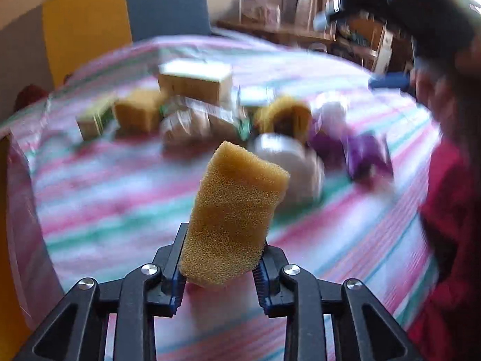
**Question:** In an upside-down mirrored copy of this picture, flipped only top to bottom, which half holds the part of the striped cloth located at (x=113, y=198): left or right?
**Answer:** Left

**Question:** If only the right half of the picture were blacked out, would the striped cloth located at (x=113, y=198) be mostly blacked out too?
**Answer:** No

